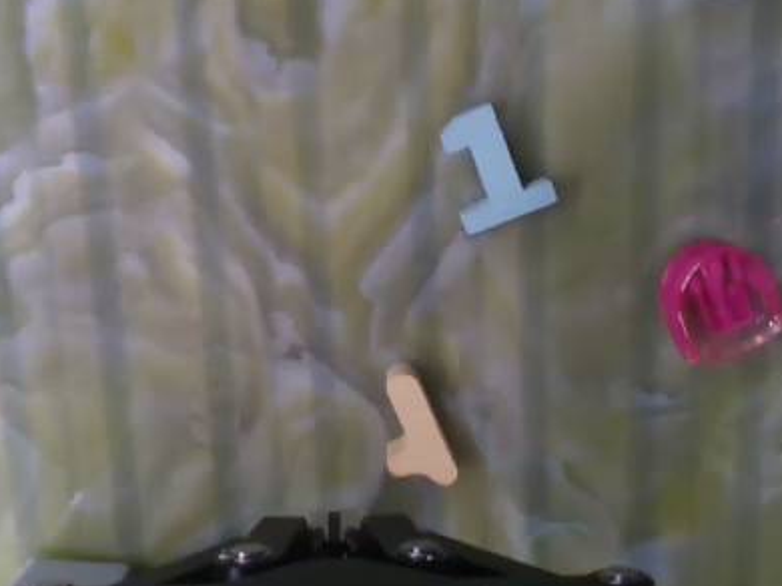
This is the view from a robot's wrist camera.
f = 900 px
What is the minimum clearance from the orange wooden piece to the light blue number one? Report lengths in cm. 5.3cm.
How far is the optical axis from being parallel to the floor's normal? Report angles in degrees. 15 deg.
